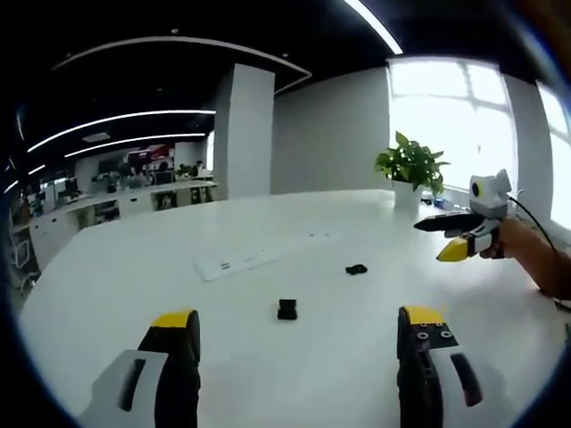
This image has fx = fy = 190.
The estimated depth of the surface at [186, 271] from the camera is 24.3 centimetres.
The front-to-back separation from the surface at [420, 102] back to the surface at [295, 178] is 164.3 centimetres.
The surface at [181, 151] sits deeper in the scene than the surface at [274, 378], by 421.8 centimetres.
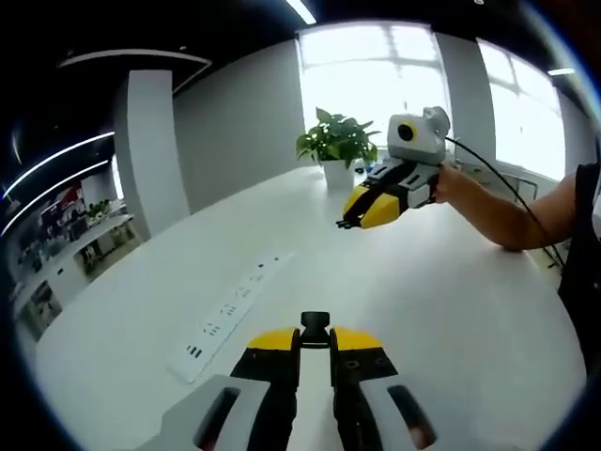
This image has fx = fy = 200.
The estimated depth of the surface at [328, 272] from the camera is 32.2 centimetres.
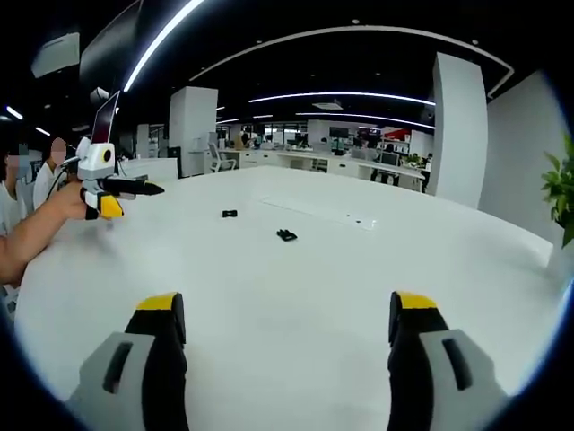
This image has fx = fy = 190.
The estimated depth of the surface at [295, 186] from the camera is 60.8 centimetres.
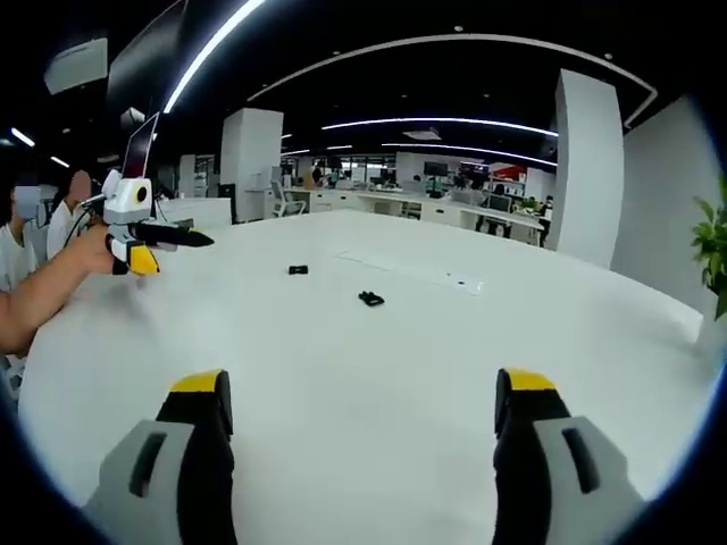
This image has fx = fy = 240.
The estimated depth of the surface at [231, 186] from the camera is 414.7 centimetres.
